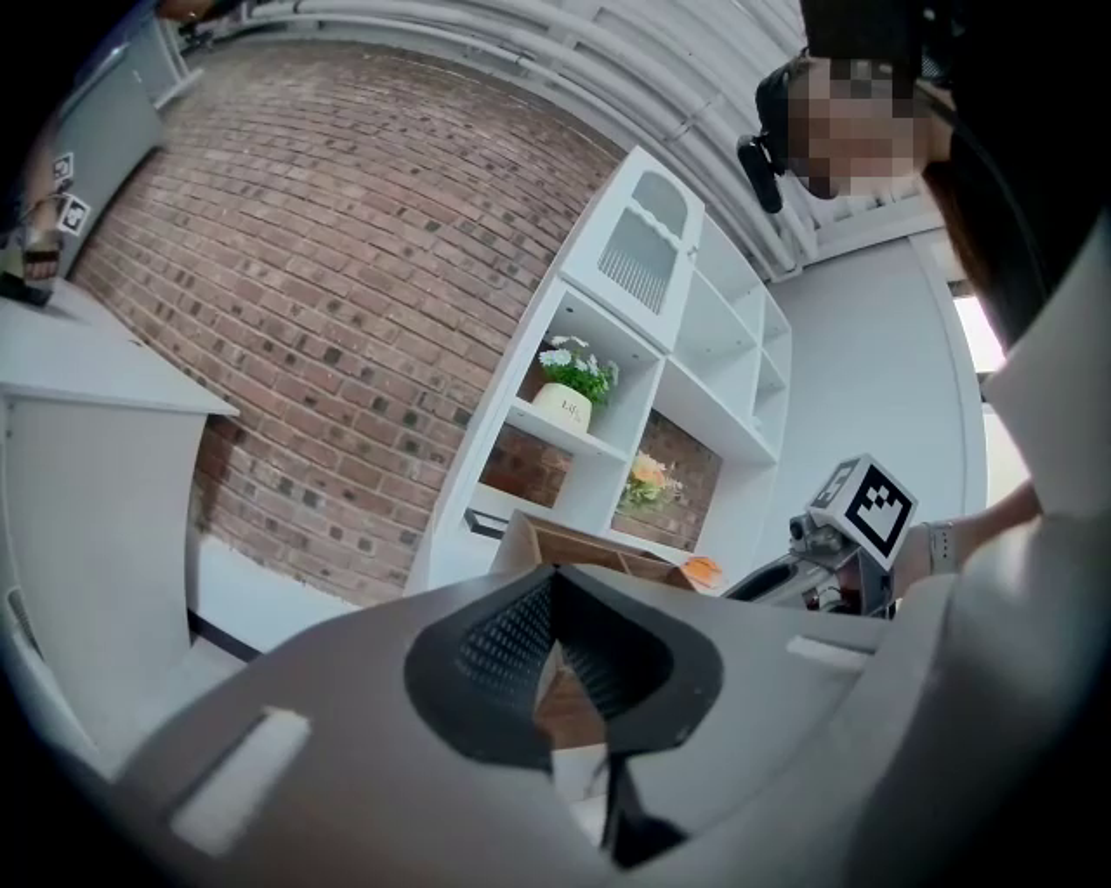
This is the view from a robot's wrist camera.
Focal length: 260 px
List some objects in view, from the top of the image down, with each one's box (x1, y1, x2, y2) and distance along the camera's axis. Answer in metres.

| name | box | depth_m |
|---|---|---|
| white shelf cabinet | [408, 149, 792, 593] | 0.533 |
| white flower pot | [533, 383, 592, 434] | 0.499 |
| yellow flower bouquet | [621, 451, 682, 510] | 0.568 |

